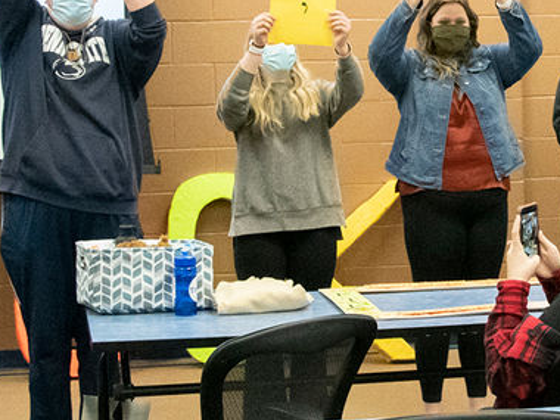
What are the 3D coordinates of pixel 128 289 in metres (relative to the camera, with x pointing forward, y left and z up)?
(3.04, 0.39, -0.20)

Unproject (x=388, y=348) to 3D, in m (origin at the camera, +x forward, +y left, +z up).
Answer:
(5.22, -0.48, -0.61)

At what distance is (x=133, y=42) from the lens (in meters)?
3.40

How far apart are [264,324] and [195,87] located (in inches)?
98.7

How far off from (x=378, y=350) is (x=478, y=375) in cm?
157

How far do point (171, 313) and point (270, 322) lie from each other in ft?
1.03

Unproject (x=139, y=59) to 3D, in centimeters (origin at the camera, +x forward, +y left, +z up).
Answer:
(342, 41, 44)

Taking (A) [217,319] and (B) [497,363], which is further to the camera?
(A) [217,319]

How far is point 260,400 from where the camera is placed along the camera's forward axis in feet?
7.84

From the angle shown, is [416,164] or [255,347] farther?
[416,164]

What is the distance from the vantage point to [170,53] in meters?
5.16

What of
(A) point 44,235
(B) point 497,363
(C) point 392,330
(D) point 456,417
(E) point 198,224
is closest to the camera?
(D) point 456,417

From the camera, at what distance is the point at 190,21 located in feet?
16.9

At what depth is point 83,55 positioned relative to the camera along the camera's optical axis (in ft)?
11.2

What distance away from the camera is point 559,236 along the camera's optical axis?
18.2 feet

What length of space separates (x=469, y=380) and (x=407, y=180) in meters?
0.67

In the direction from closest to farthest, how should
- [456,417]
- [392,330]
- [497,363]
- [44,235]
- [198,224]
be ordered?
[456,417] < [497,363] < [392,330] < [44,235] < [198,224]

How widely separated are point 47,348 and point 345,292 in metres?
0.89

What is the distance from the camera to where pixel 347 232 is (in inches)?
208

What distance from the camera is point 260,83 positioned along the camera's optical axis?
3.89 metres

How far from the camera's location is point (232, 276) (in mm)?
5366

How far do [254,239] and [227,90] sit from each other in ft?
1.61

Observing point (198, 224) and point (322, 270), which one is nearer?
point (322, 270)
